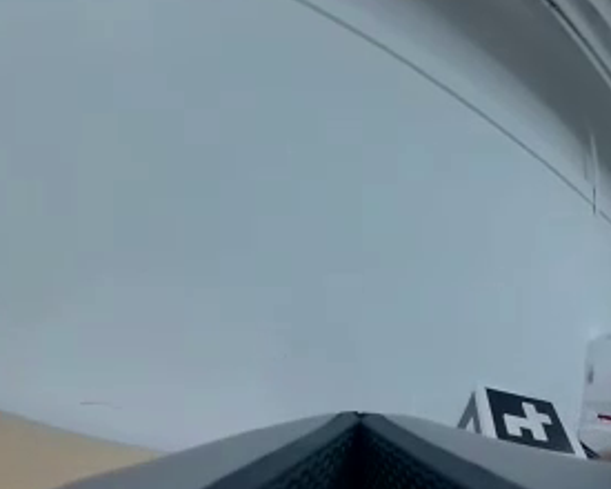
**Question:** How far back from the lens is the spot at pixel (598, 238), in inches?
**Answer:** ~65.5 in

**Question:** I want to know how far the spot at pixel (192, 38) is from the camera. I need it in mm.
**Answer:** ~917 mm

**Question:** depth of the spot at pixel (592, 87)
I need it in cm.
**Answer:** ~215.4 cm

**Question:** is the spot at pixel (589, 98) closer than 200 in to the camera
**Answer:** yes

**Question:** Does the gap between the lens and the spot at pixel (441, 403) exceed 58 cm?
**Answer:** yes

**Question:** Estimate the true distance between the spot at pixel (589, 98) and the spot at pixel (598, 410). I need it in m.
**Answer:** ~2.470 m

